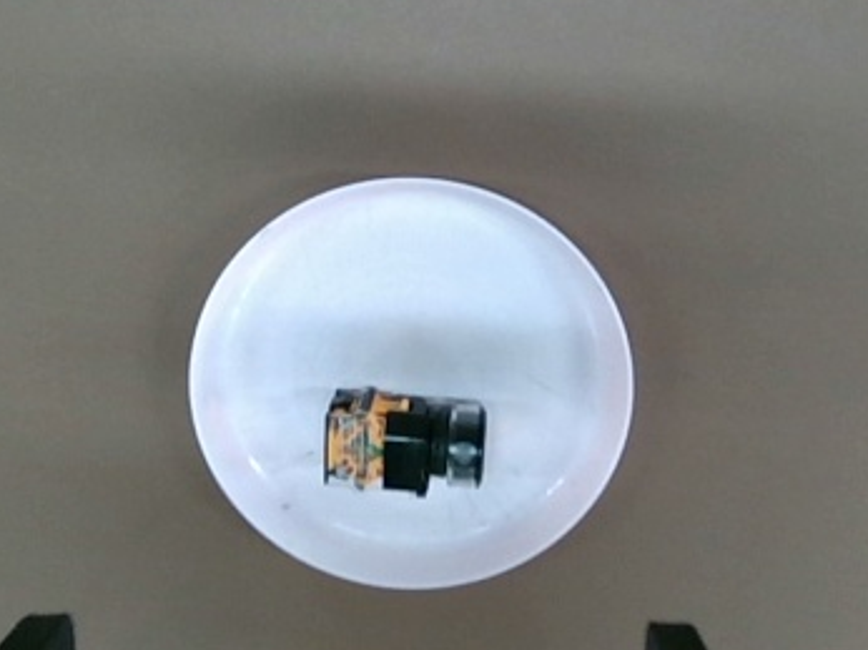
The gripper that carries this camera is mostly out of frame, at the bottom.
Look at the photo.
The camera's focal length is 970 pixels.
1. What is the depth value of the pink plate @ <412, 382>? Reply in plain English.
Around 16.6 inches.
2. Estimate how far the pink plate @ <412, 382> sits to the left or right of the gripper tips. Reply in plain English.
0.2 inches to the right, more or less.
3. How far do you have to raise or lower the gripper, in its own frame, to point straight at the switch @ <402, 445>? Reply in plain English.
The gripper should go 1.2 inches down.
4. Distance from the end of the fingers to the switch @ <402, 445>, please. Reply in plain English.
Roughly 9.2 inches.
